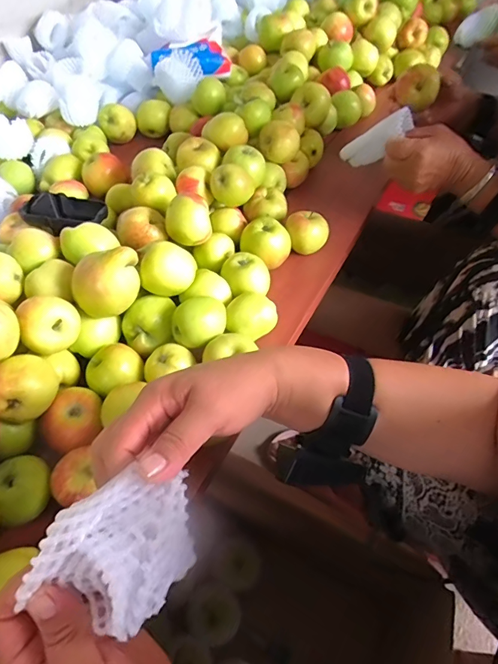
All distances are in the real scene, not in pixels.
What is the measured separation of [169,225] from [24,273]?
177 millimetres

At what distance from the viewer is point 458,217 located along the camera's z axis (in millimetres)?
847

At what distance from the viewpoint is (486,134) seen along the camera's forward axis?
0.677 meters

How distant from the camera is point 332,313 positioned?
32.75 inches

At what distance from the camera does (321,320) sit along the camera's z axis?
0.856 m

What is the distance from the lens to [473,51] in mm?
938

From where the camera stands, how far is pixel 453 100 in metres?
0.624

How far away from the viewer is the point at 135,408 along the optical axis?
0.882 ft

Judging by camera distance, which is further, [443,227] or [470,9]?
[470,9]

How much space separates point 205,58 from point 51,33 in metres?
0.324

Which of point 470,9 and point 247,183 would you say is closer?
point 247,183

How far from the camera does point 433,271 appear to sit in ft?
3.157

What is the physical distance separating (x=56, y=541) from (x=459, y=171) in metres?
0.585

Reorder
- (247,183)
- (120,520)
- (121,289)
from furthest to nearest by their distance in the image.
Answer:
(247,183), (121,289), (120,520)

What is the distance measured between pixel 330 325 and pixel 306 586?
461 millimetres

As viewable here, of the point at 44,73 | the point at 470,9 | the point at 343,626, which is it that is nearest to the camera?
the point at 343,626

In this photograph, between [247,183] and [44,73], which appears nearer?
[247,183]

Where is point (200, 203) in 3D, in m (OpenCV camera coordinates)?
(-0.060, -0.158, 0.527)

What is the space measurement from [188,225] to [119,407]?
0.239 meters

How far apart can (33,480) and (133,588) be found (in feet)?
0.738

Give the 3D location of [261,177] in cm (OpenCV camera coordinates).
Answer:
(1.8, -22.7, 63.0)

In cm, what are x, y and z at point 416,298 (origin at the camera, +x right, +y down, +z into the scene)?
(40.0, -7.9, 102.5)

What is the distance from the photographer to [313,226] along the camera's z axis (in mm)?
597
